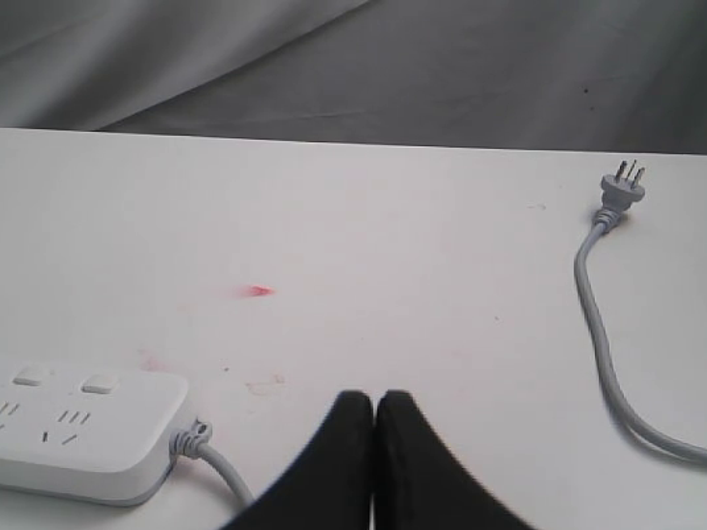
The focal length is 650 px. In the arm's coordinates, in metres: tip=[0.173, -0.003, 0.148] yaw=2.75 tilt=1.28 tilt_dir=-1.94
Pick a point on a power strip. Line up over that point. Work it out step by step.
Power strip: pixel (60, 429)
Going straight down, the gripper lands: below the image
Error right in the image ~ -0.158 m
Error up in the image ~ 0.141 m
Image right, in the arm's axes = (cos(yaw), sin(yaw)) = (cos(2.75), sin(2.75)) = (-0.924, 0.382)
Image up, in the arm's axes = (-sin(yaw), cos(yaw)) = (-0.382, -0.924)
Move = error right * image right + error up * image up = -0.158 * (-0.924, 0.382) + 0.141 * (-0.382, -0.924) = (0.092, -0.191) m
New position = tip + move = (0.173, -0.003) + (0.092, -0.191) = (0.265, -0.194) m
Length of the move = sqrt(0.092**2 + (-0.191)**2) = 0.212 m
Already lined up (within 0.02 m)? 0.212 >= 0.02, so no
